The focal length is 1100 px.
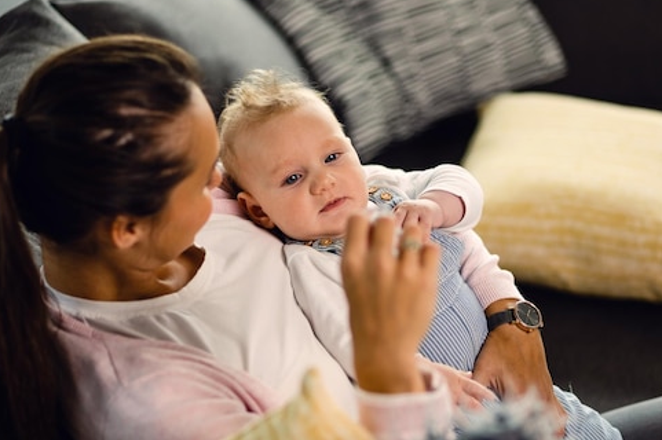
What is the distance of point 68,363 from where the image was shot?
1142 millimetres

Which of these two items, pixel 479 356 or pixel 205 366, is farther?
pixel 479 356

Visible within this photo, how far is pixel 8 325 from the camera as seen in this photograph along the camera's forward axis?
110 centimetres

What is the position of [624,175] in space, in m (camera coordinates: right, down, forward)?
(0.54, -0.08, 2.02)

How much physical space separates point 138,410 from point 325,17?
1213mm

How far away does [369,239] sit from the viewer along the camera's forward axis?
987 millimetres

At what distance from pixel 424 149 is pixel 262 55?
1.65 ft

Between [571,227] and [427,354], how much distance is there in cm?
63

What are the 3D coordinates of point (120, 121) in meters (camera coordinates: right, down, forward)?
(-0.21, -0.10, 1.07)

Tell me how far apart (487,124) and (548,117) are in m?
0.12

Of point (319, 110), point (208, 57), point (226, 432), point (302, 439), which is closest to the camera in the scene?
point (302, 439)

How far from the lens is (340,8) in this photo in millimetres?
2158

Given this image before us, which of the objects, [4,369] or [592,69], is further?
[592,69]

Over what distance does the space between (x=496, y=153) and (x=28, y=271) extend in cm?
121

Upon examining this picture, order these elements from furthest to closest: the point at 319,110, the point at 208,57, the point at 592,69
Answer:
the point at 592,69
the point at 208,57
the point at 319,110

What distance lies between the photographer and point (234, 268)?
1308mm

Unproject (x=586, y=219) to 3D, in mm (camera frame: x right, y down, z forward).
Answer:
(454, -1, 1952)

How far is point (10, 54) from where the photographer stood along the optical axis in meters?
1.63

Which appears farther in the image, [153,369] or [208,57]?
[208,57]

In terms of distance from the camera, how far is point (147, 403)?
42.4 inches

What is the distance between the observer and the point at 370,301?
3.14ft

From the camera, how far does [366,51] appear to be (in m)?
2.16

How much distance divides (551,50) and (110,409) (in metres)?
1.61
